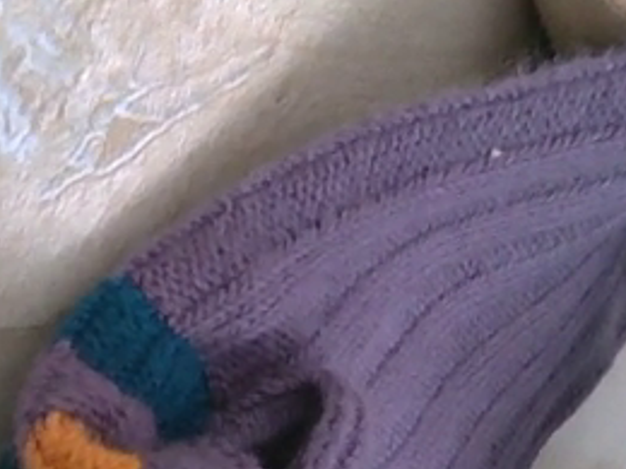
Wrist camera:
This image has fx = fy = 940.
Report the depth value at the point at [316, 323]. Answer in cm. A rough figure will do. Digits only.
Answer:
10
Which is nearest the camera out of the point at [610, 102] and the point at [46, 333]?
Answer:
point at [46, 333]
How far does the point at [46, 333] sit from the point at [160, 335] in cm? A rough figure will do. Digits only.
Answer:
1
How much distance lies between the point at [610, 102] and the point at [222, 70], point to point in cm? A rough figure will do. Digits only.
Answer:
5
distance from camera to the point at [160, 335] in cm? A rough figure will do. Digits only.
Answer:
8
How far back from the lens is the point at [357, 311] in cm? A rough figure will do. Digits only.
Answer:
10
How far does the camera sit from the point at [222, 70] in cm? A rough figure will do. Digits only.
Answer:
10
